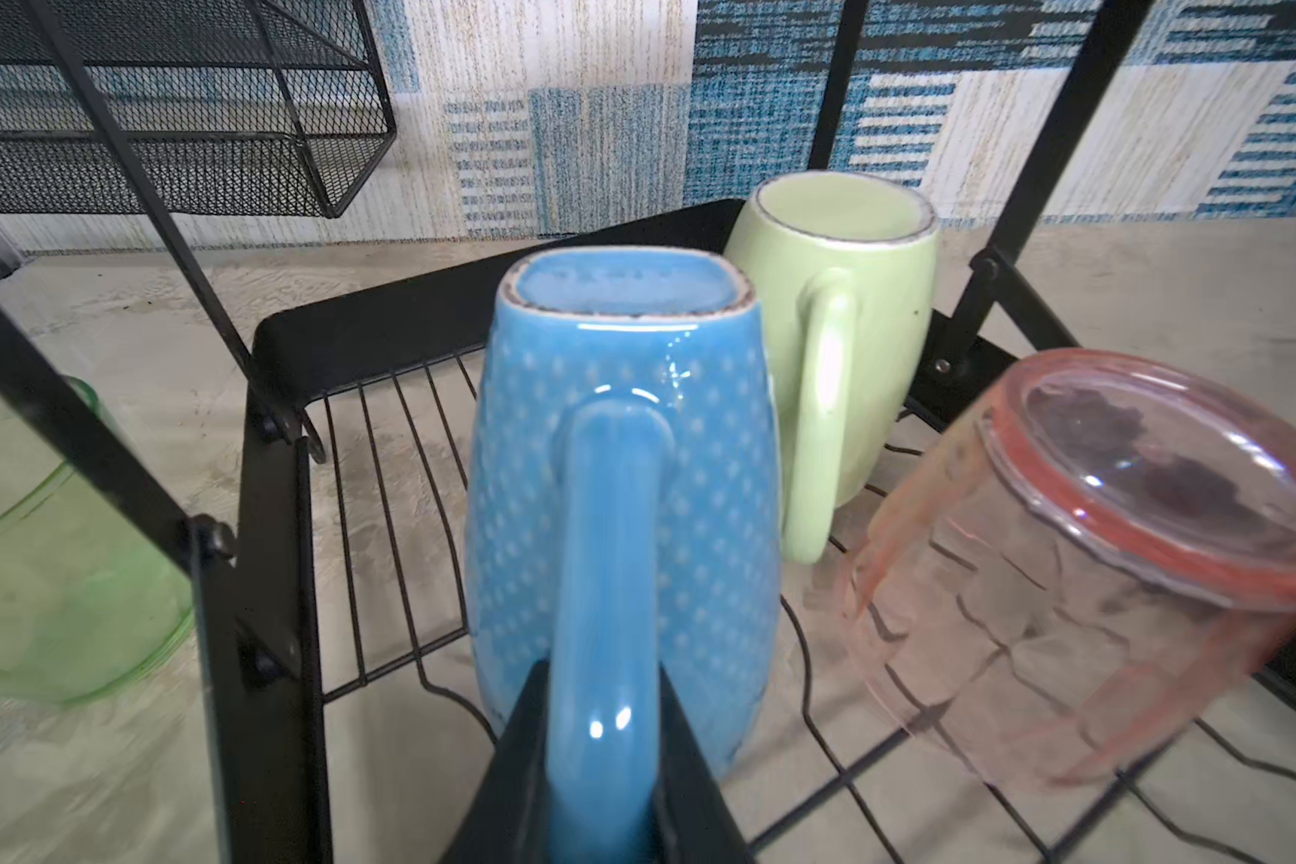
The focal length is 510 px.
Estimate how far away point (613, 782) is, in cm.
6.1
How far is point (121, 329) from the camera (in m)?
0.359
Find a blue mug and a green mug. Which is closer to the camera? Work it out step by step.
Blue mug: pixel (626, 442), depth ≈ 8.0 cm
Green mug: pixel (837, 238), depth ≈ 15.5 cm
Depths: 8.0 < 15.5
Closer: blue mug
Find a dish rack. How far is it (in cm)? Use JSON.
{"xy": [335, 351], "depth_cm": 25.7}
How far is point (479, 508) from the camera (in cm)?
9.7
